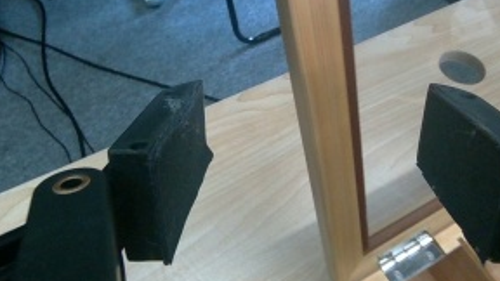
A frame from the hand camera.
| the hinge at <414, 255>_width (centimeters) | 2.0 |
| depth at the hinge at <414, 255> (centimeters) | 22.2 |
